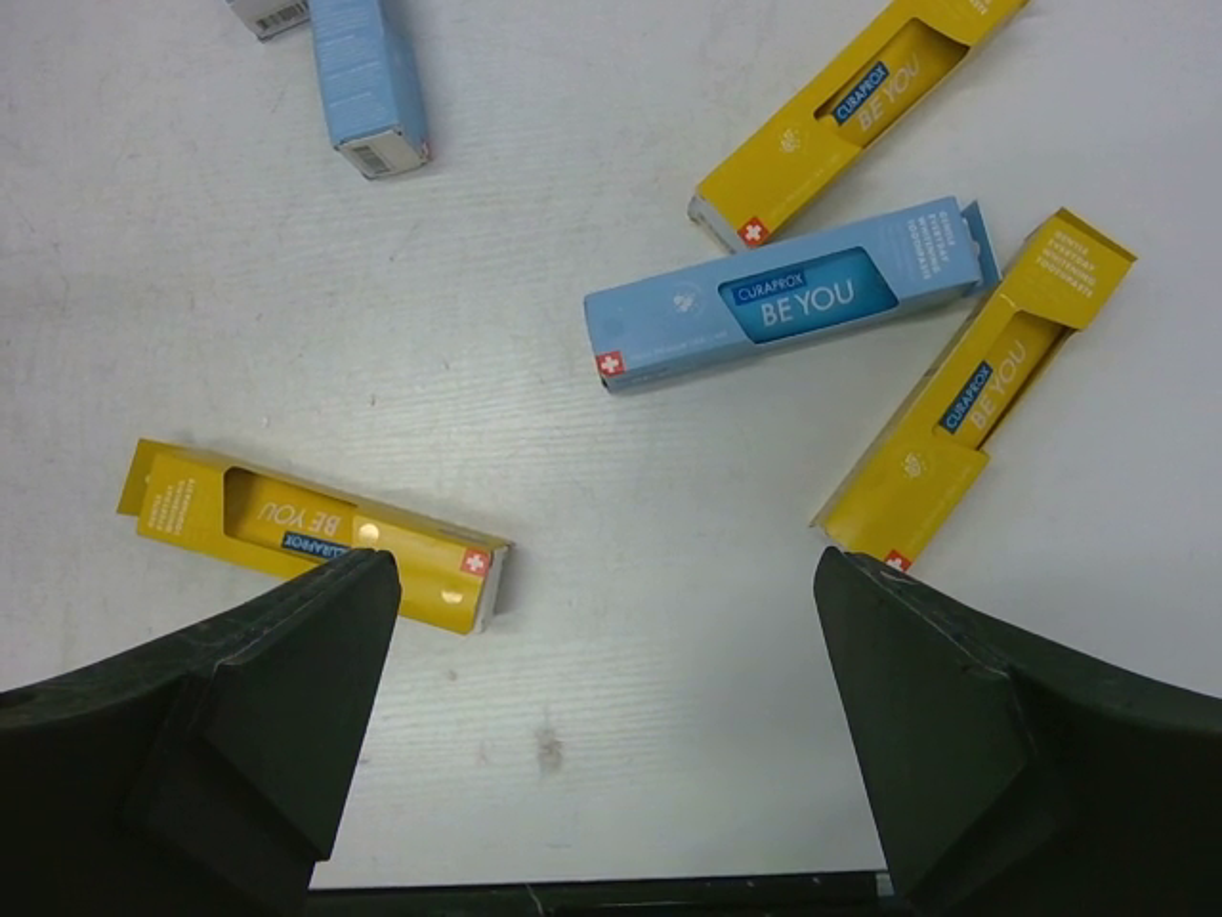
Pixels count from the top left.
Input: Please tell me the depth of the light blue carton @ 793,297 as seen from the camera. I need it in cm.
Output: About 31.3 cm from the camera.
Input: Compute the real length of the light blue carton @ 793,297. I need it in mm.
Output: About 170 mm, I think.
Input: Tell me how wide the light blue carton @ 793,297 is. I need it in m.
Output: That'd be about 0.041 m.
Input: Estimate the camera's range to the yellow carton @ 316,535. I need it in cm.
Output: I'd estimate 32.3 cm.
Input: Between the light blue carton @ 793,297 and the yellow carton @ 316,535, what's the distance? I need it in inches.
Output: Around 8.9 in, point to point.
